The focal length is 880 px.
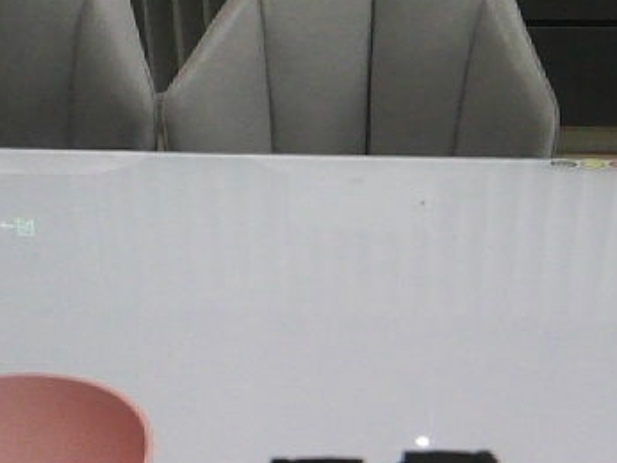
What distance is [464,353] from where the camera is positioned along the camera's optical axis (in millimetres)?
518

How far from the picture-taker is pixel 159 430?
17.78 inches

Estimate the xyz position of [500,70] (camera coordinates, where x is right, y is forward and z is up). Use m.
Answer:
(0.225, 1.034, 0.189)

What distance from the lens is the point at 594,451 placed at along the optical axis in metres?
0.425

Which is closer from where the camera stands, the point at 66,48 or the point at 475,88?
the point at 475,88

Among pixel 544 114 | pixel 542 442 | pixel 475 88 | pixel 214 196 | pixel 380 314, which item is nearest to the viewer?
pixel 542 442

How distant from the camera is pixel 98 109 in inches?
43.79

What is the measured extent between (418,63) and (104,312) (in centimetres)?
65.0

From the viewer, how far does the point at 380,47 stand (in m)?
1.132

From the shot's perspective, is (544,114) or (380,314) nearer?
(380,314)

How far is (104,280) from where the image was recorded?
624mm

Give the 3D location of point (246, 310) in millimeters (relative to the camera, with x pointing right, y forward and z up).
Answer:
(-40, 576, -52)

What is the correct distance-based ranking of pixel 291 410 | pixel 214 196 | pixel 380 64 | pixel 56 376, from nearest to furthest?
pixel 56 376, pixel 291 410, pixel 214 196, pixel 380 64

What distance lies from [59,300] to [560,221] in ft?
1.289

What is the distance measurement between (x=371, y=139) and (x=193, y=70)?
241 mm

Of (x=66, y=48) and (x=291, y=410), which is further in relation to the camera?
(x=66, y=48)

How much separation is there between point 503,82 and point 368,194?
0.335 meters

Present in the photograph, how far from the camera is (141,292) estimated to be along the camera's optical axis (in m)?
0.601

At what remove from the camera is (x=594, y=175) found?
81.8 cm

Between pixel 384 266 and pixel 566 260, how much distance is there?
0.135 metres

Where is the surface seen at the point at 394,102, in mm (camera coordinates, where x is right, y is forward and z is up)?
(111, 1126, 164)

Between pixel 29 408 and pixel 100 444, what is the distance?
3.5 centimetres

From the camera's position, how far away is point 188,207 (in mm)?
754
